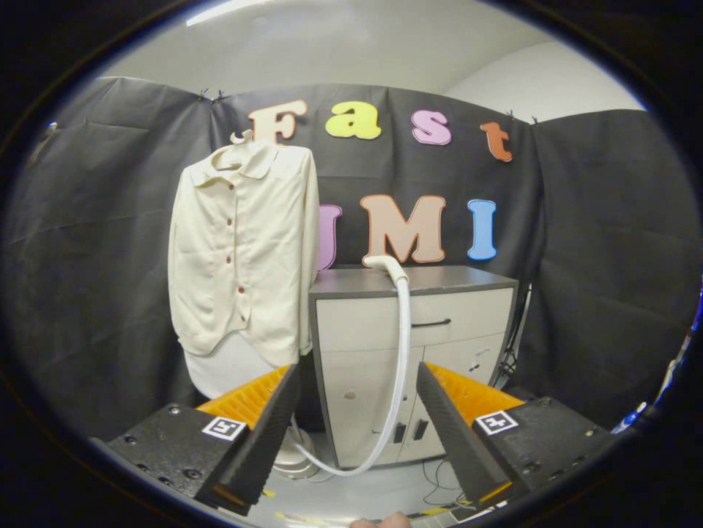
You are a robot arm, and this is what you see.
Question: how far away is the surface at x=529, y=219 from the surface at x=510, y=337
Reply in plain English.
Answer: It's about 829mm.

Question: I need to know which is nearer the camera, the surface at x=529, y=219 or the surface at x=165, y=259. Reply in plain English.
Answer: I'd say the surface at x=165, y=259.

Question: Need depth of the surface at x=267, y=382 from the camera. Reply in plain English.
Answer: About 118mm from the camera.

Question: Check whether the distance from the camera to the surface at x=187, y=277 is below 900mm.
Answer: Yes

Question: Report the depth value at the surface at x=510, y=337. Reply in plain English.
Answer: That's 1190mm.

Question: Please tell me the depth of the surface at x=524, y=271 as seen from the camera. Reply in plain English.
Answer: Estimated at 1008mm.

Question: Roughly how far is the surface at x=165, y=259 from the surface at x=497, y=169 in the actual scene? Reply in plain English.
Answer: About 1450mm, straight-line.

